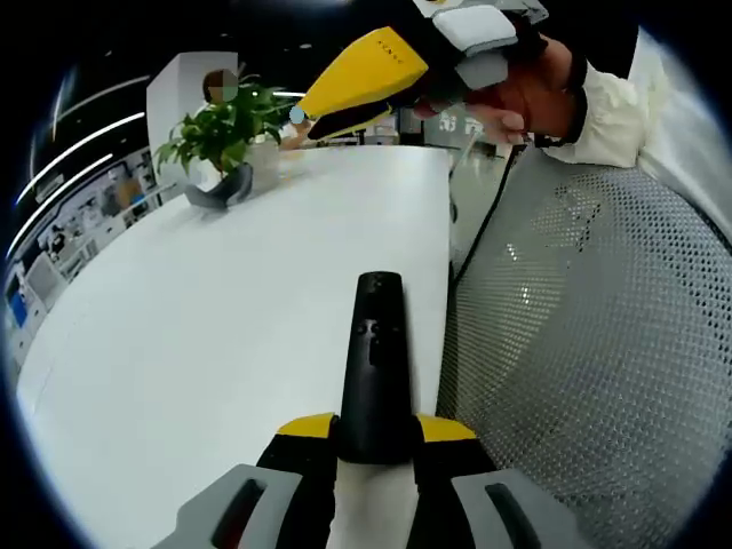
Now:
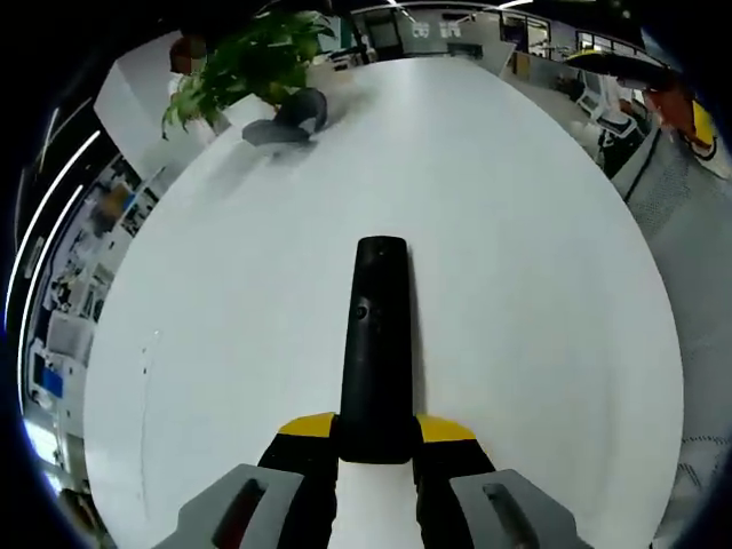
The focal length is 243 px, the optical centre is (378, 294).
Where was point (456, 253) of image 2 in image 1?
[199, 302]
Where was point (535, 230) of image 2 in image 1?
[261, 296]
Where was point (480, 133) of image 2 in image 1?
[326, 216]
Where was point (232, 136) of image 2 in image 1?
hidden
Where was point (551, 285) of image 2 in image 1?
[229, 338]
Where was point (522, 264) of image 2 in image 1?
[223, 318]
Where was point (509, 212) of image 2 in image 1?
[257, 280]
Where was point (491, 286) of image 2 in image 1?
[195, 326]
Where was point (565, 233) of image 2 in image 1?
[287, 303]
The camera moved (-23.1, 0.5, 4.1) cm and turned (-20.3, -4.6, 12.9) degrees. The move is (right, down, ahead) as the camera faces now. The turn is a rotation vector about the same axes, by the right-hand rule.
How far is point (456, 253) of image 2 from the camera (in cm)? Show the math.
Same point in image 1: (199, 302)
Lens distortion: too large to triangulate
Depth ~ 17.4 cm
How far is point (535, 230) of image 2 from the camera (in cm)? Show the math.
Same point in image 1: (261, 296)
Lens distortion: too large to triangulate
Depth ~ 16.8 cm
